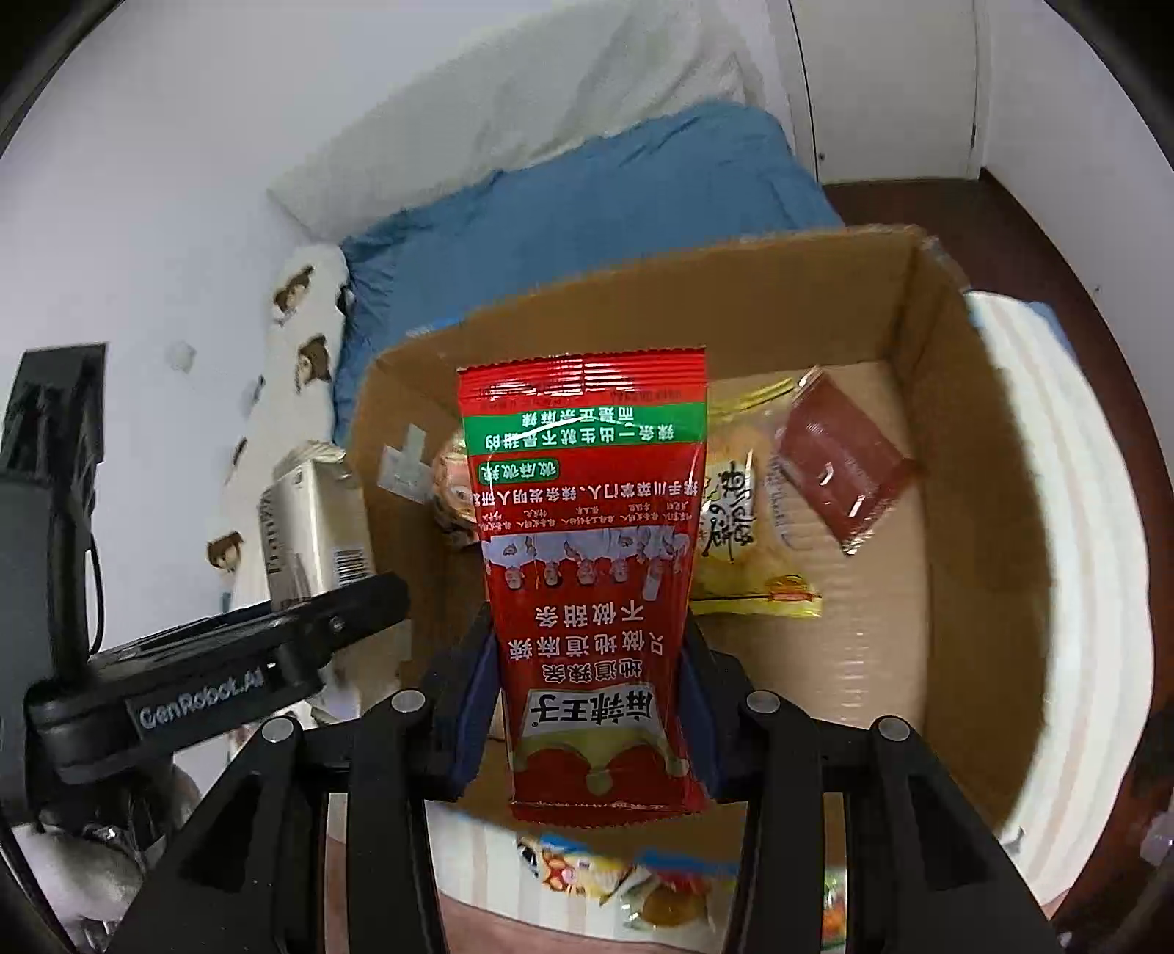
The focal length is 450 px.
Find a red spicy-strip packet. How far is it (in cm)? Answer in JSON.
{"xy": [588, 558], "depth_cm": 9.1}
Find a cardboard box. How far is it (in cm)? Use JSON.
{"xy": [947, 412], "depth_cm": 16.2}
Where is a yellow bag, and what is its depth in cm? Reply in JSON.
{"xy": [742, 514], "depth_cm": 20.2}
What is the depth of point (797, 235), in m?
0.159
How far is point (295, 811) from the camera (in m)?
0.046
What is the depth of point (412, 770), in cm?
6.0
